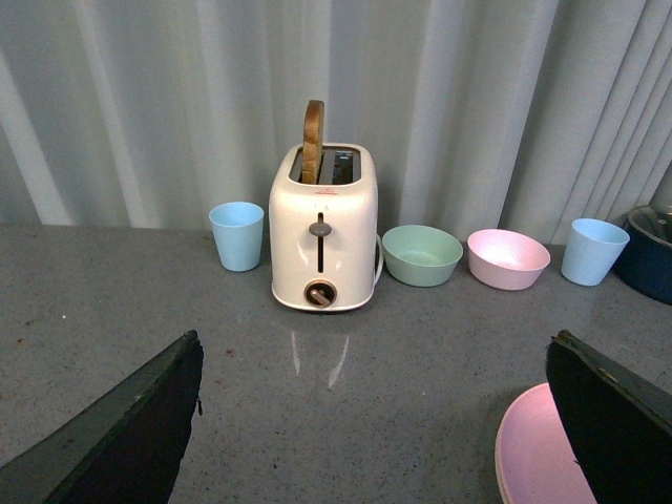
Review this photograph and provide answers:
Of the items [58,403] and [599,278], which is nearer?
[58,403]

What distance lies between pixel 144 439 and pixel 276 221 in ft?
1.36

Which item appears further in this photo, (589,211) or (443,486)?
(589,211)

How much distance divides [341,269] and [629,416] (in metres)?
0.43

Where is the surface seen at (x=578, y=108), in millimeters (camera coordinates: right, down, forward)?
(343, -212, 588)

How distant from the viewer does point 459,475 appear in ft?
1.19

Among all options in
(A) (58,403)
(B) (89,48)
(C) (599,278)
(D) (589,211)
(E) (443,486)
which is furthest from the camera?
(D) (589,211)

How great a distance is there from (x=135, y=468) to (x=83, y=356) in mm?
481

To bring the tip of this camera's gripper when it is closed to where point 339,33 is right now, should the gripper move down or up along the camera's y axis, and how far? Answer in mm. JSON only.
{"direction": "up", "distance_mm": 329}

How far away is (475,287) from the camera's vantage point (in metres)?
0.62

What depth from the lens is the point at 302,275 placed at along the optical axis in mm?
504

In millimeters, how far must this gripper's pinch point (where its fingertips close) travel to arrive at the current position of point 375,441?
327

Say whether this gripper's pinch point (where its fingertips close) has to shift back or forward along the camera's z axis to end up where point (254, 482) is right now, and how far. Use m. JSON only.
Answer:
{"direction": "forward", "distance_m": 0.250}

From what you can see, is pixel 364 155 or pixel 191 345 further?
pixel 364 155

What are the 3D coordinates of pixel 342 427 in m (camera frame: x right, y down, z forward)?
(0.007, 0.163, 0.402)

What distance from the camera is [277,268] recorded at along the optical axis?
1.702ft

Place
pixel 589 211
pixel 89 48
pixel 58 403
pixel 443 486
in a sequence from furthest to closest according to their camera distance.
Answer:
pixel 589 211
pixel 89 48
pixel 58 403
pixel 443 486

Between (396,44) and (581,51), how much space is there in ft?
0.81

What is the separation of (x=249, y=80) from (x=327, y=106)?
0.12 metres

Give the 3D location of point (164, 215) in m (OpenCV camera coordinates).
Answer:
(-0.305, -0.076, 0.744)

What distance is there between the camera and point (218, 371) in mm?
460

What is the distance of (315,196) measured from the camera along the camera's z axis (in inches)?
18.08

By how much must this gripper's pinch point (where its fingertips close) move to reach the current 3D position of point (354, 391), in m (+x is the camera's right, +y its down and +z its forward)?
(0.011, 0.119, 0.341)

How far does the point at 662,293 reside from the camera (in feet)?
1.95

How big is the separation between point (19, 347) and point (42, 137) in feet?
1.17

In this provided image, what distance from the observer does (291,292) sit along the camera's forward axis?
20.63 inches

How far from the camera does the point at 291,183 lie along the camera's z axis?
0.48m
